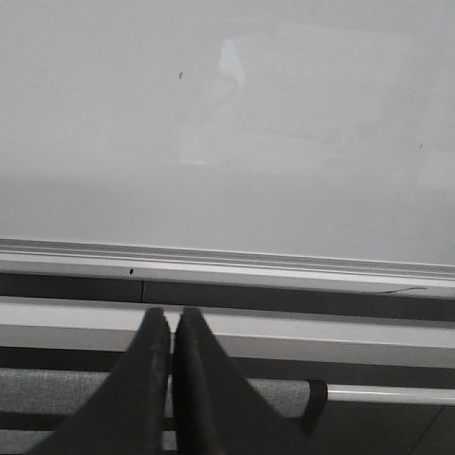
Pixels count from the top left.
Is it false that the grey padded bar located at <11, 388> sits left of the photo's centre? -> no
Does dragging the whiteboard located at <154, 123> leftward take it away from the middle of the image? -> yes
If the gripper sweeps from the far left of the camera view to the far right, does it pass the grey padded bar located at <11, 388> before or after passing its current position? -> before
